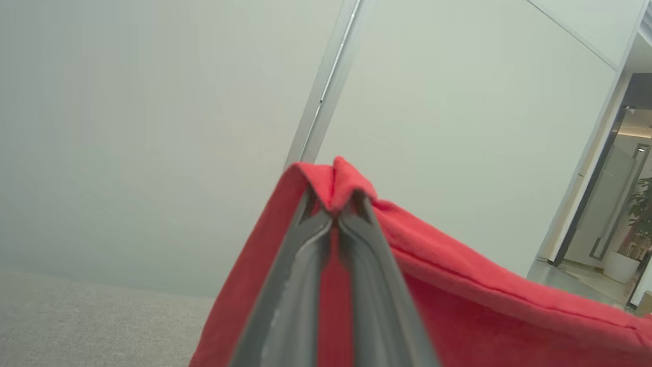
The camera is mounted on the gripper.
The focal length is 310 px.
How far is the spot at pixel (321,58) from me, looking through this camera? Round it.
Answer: 71 centimeters
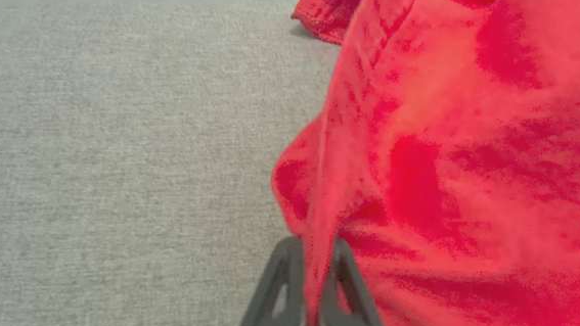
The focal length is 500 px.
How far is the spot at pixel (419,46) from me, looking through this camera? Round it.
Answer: 18 centimeters
